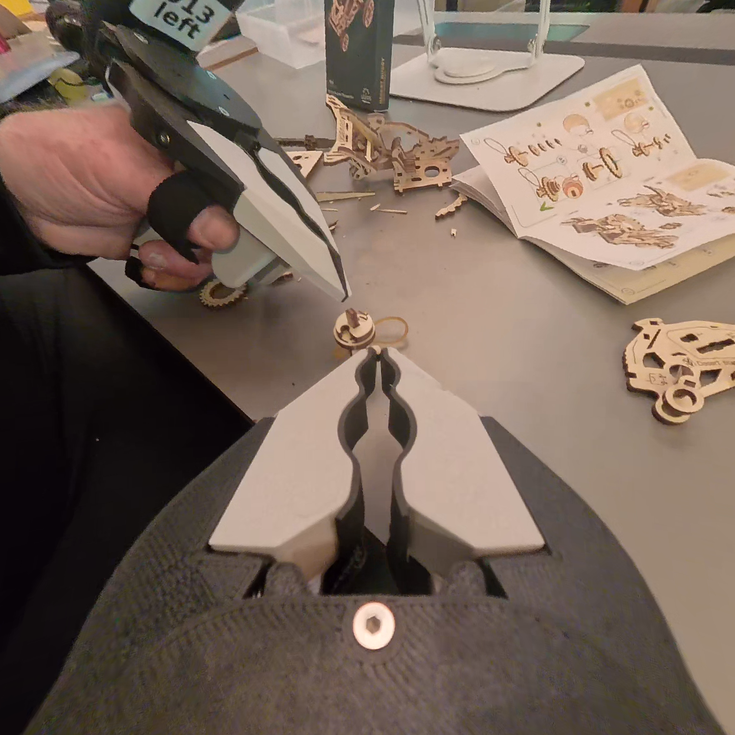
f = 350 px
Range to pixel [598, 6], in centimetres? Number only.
149
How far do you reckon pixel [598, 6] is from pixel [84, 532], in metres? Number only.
2.32
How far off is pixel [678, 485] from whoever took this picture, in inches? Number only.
5
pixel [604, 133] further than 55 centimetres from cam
No
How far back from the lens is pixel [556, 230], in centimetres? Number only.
23
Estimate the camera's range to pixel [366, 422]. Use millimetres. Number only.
110
